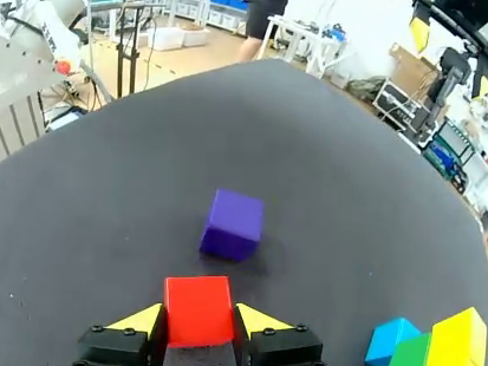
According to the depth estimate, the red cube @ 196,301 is 0.11 meters from the camera.
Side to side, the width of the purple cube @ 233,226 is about 0.03 meters.
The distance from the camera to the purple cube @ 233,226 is 0.14 meters.
